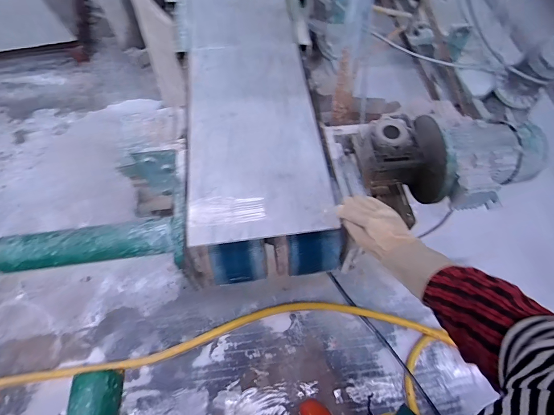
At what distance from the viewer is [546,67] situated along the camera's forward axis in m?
1.344

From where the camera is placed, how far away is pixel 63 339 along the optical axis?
130.5 centimetres

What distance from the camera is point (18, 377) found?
1237 millimetres

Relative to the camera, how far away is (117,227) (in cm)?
81.0

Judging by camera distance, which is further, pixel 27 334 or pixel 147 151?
pixel 27 334

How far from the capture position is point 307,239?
2.344ft

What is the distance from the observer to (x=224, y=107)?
0.846 meters

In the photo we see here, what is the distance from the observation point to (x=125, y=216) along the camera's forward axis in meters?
1.559

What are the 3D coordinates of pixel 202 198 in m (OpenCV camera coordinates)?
(-0.157, -0.019, 0.723)

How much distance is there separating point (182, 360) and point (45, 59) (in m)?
1.961

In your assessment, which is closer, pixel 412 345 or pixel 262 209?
pixel 262 209

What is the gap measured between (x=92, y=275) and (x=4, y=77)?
1.403 m

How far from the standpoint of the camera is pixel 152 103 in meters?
1.848

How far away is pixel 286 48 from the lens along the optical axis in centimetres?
94.9

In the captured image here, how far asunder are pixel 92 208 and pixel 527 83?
6.749 ft

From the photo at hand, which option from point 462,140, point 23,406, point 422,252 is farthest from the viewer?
point 23,406

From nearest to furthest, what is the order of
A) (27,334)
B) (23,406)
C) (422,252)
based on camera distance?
(422,252) → (23,406) → (27,334)

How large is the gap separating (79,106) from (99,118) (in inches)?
7.15

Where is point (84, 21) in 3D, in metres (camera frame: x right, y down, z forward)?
(-1.155, -1.126, 2.088)

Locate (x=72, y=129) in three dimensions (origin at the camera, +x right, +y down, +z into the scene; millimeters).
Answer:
(-1066, -410, 1817)

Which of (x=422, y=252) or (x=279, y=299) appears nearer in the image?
(x=422, y=252)

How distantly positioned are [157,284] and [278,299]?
499 mm

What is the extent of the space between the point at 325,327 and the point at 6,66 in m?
2.269
